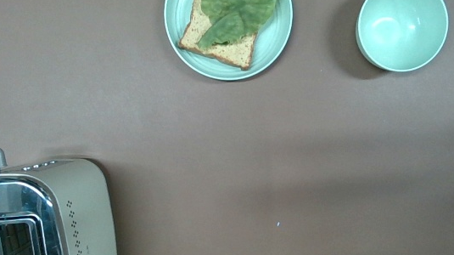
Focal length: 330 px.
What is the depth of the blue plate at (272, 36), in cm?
51.8
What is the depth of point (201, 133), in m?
0.548
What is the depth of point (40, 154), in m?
0.548
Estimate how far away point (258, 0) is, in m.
0.501
